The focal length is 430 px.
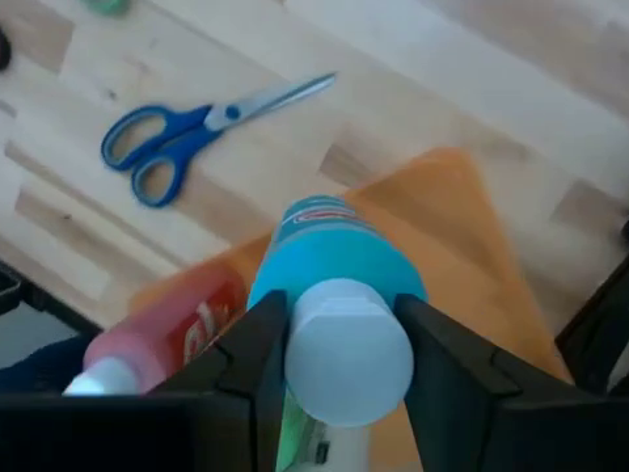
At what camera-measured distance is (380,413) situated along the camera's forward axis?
0.293 ft

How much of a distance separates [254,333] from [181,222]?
0.971 ft

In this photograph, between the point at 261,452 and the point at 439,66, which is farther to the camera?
the point at 439,66

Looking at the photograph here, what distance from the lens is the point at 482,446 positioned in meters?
0.062

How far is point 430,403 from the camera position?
7.9 cm

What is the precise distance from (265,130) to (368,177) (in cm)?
8.7

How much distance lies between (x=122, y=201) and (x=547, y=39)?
341mm

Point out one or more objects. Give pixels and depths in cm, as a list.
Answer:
- blue scissors (198, 127): 32.9 cm

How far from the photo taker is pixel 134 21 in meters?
0.327

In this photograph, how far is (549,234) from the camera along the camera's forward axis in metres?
0.304

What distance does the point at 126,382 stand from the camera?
21.4 centimetres

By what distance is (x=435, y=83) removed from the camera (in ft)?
0.974

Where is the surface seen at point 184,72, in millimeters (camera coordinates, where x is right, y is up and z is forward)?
(-101, 126, 329)

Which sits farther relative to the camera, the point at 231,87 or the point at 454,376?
the point at 231,87

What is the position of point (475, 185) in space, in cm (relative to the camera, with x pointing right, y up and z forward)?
(11.4, 3.6, 30.6)

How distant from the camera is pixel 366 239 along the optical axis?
0.375 ft

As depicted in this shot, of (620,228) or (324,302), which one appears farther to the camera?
(620,228)

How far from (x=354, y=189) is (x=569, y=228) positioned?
152mm
